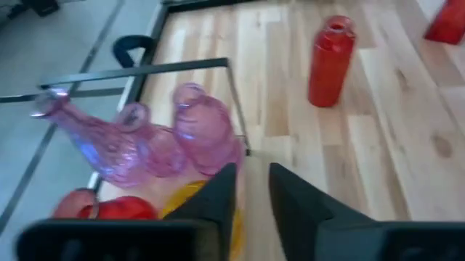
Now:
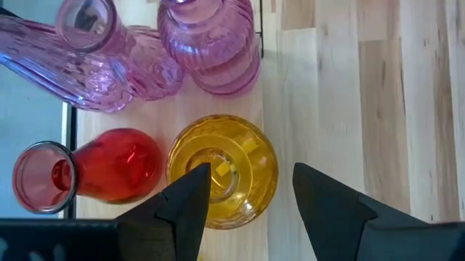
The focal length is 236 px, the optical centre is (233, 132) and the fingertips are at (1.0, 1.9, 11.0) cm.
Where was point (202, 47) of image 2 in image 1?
[197, 135]
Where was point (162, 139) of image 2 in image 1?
[161, 207]
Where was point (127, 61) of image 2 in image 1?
[149, 145]
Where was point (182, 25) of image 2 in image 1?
[185, 121]
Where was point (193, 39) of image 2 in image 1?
[192, 130]
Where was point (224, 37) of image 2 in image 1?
[211, 129]
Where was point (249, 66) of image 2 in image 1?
[231, 153]
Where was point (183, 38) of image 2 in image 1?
[186, 129]
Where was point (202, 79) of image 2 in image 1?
[198, 161]
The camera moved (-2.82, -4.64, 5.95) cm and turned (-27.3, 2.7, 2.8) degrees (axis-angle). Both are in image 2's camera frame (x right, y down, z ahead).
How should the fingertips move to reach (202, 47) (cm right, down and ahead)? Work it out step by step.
In image 1: (197, 135)
Lens distortion: small
Without the rotation = (197, 135) rotated by (27.3, -2.7, -2.8) degrees = (178, 16)
Shift in y = 16 - 47 = -31 px
Pixels from centre = 16 - 132 = -116 px
Depth = (focal length * move down - pixels from centre * move ahead) / shift = (236 * (-4.64) - (-116) * 5.95) / (-31) = (-1095.04 - (-690.2)) / (-31) = -404.84 / (-31) = 13.1 cm
Right of the camera = (x - centre x) * depth / focal length = (202 - 233) * 13.1 / 236 = -1.7 cm
Down from the camera = (y - centre y) * depth / focal length = (47 - 132) * 13.1 / 236 = -4.7 cm
From the fingertips = (right, down, depth) - fingertips = (-1.7, -4.7, 13.1) - (1.0, 1.9, 11.0) = (-2.7, -6.6, 2.1) cm
Between the fingers? no
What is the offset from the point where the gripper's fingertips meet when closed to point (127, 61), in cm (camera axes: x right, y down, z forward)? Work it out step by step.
In image 1: (149, 145)
Lens distortion: small
Without the rotation = (149, 145) rotated by (27.3, -2.7, -2.8) degrees = (126, 30)
Shift in y = 30 - 61 = -31 px
Pixels from centre = 30 - 132 = -102 px
Depth = (focal length * move down - pixels from centre * move ahead) / shift = (236 * (-4.64) - (-102) * 5.95) / (-31) = (-1095.04 - (-606.9)) / (-31) = -488.14 / (-31) = 15.7 cm
Right of the camera = (x - centre x) * depth / focal length = (127 - 233) * 15.7 / 236 = -7.1 cm
Down from the camera = (y - centre y) * depth / focal length = (61 - 132) * 15.7 / 236 = -4.7 cm
From the fingertips = (right, down, depth) - fingertips = (-7.1, -4.7, 15.7) - (1.0, 1.9, 11.0) = (-8.1, -6.6, 4.7) cm
Between the fingers? no
